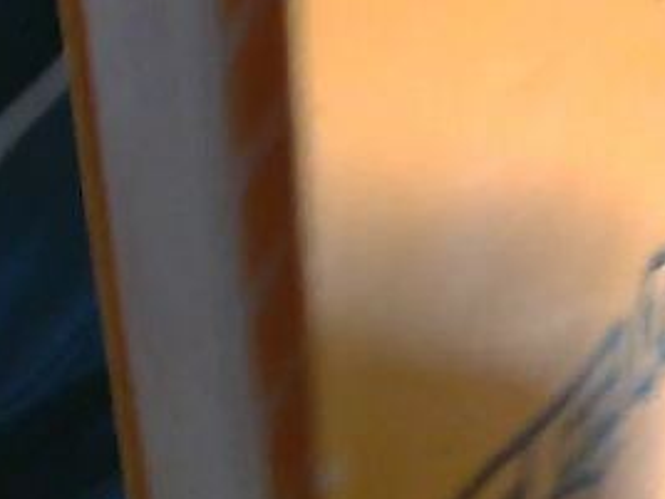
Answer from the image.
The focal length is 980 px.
<question>Who's closer to the camera, point (177, 403) or point (18, 371)? Answer in a sentence.</question>
<answer>Checking point (177, 403) against point (18, 371), the one with less depth is point (177, 403).</answer>
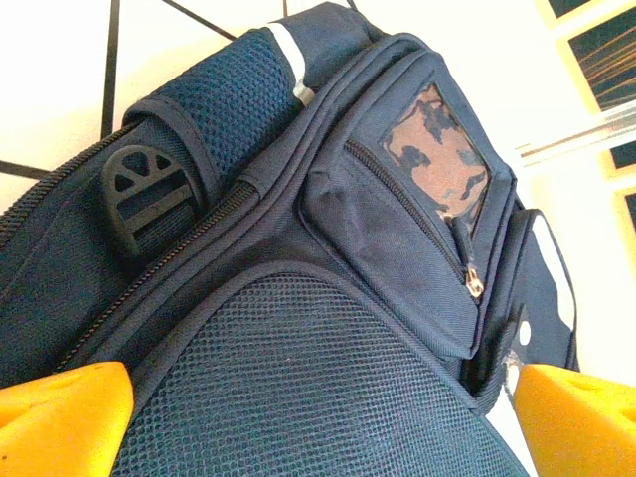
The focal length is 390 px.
<question>Who's closer to the camera, point (335, 119) or point (194, 154)? Answer in a sentence.</question>
<answer>Checking point (335, 119) against point (194, 154), the one with less depth is point (194, 154).</answer>
